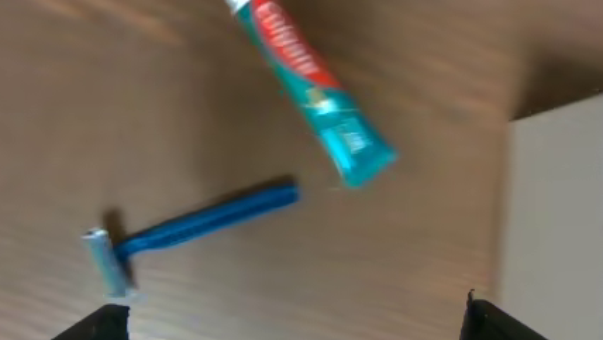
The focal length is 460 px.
Query: Distance, the surface at (395, 3) to the blue razor @ (190, 227)? I need it in millimetres.
Result: 189 mm
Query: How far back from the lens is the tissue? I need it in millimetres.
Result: I can't spot any tissue.
Query: Locate a tube and estimate the distance from the camera (millimetres).
Result: (305, 71), 260 mm
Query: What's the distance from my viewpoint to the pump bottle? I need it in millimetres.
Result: This image doesn't seem to have a pump bottle in it.
